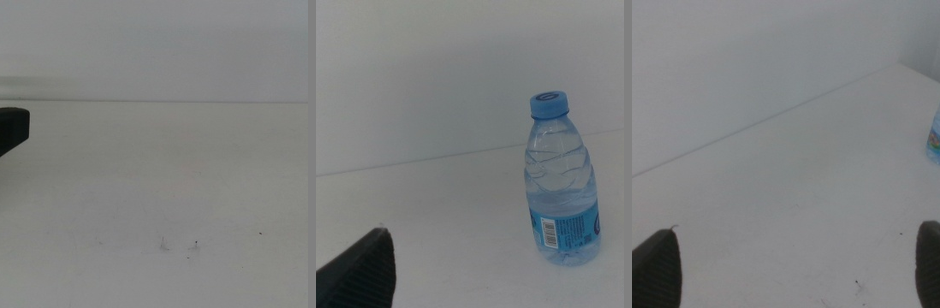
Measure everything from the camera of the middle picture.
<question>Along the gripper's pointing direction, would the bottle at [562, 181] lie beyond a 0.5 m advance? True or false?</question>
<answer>False.</answer>
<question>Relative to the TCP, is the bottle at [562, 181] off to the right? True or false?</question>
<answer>True.</answer>
